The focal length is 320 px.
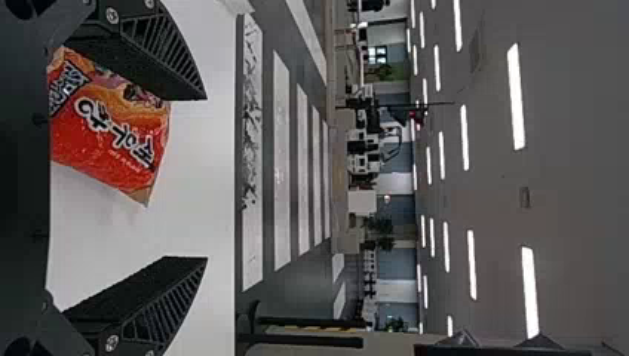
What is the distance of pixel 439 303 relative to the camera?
29.961ft

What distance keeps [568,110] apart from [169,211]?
341.0cm

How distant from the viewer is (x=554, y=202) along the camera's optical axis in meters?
3.064

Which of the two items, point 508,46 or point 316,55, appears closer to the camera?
point 508,46

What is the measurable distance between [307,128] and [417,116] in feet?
8.930

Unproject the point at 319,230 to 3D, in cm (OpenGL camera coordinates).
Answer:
(0.2, -91.0, -543.1)

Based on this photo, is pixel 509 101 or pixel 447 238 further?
pixel 447 238

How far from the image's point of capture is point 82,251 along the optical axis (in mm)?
324

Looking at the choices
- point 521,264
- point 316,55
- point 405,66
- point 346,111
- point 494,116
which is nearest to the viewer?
point 521,264

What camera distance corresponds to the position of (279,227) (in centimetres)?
333.0

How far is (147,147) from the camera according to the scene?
13.52 inches

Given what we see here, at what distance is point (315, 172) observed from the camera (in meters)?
5.215

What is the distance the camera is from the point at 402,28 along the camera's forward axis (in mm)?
12743

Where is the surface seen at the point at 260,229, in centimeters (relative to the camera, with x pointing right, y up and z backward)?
(-51.4, -45.7, -280.3)

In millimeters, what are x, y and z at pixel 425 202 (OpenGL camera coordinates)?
(3718, -913, -11359)

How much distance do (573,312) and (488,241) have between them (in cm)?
223.9

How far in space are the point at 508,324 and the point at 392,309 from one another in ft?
33.015

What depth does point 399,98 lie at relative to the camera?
13.473 metres

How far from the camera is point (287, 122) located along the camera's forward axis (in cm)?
370.2

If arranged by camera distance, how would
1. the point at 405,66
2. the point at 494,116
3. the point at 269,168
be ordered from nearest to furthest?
the point at 269,168
the point at 494,116
the point at 405,66

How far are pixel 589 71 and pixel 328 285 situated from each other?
4942 mm

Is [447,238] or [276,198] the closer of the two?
[276,198]

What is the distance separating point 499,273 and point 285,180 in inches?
133.70
